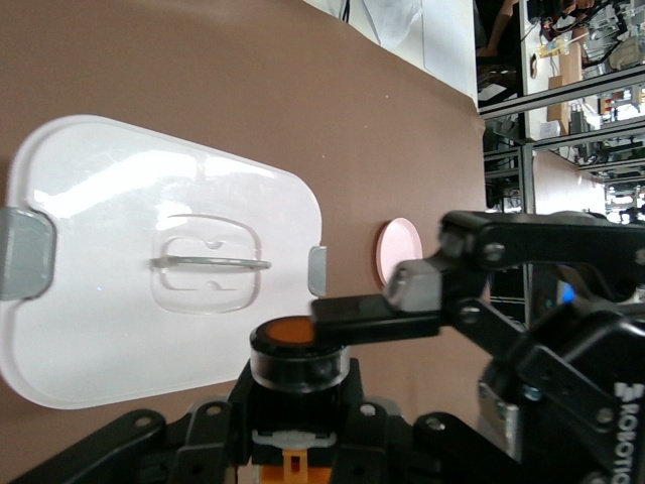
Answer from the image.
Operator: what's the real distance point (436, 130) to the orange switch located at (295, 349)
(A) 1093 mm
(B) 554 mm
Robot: (A)
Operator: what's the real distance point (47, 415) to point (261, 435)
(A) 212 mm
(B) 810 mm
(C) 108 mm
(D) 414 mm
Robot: (D)
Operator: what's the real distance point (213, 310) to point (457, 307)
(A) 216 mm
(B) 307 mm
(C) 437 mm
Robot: (B)
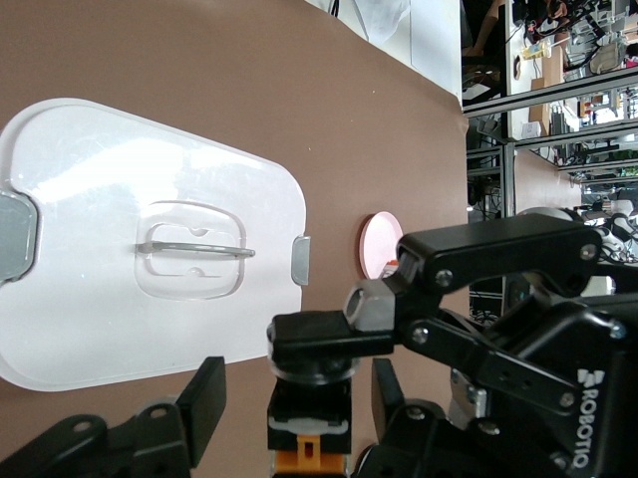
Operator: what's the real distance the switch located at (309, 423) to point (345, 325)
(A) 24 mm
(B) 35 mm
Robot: (B)
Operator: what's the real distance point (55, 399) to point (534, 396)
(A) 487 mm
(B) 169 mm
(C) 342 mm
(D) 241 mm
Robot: (A)
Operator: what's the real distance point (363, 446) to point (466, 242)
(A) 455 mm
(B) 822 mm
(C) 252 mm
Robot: (B)
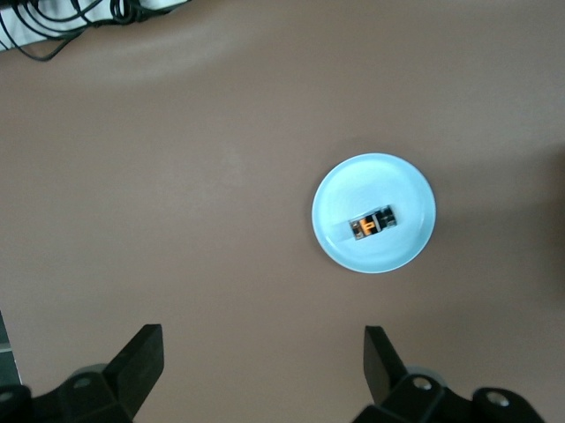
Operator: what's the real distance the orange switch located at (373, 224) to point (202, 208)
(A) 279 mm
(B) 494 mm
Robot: (A)
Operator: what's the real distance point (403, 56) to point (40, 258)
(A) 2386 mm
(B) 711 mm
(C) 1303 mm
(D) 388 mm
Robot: (B)
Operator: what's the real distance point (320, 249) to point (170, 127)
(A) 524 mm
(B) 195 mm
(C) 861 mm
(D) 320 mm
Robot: (D)
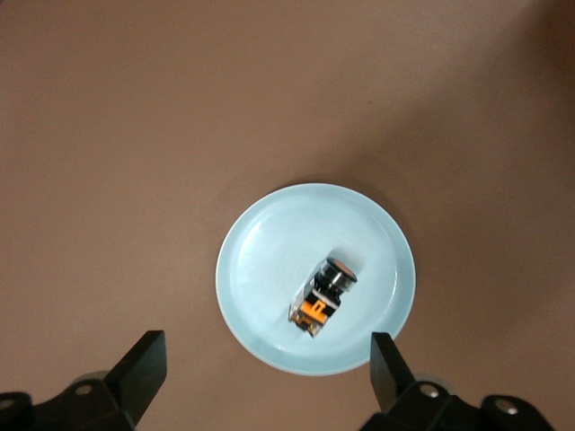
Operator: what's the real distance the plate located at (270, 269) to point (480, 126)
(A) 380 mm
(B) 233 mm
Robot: (B)
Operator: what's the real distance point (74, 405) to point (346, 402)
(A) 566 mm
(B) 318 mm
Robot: (B)
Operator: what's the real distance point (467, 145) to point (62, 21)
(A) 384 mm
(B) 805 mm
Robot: (A)
